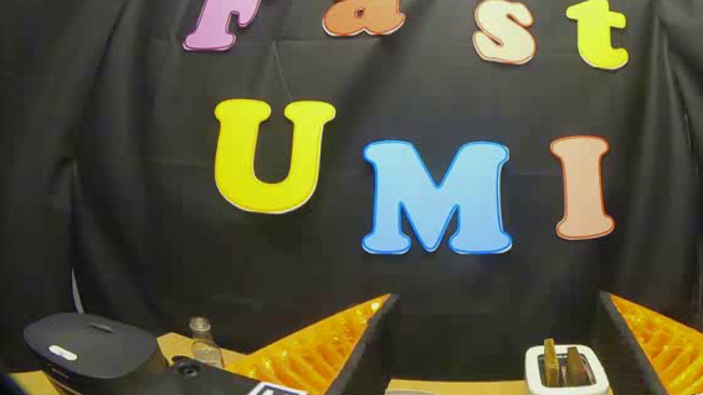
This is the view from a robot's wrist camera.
[INFO] line length the point at column 603, row 103 to the point at column 451, row 319 (cm): 84.4
[INFO] the point at column 471, row 216 z-depth (cm): 99.0
[INFO] the point at column 471, row 61 camera depth (cm): 105.6
[INFO] the point at column 317, row 215 depth from viewpoint (cm): 103.8
[INFO] the point at column 172, row 65 range from camera (cm): 113.1
[INFO] the point at column 603, row 103 range from camera (cm): 99.8
[INFO] the point at column 451, row 319 depth (cm): 97.3
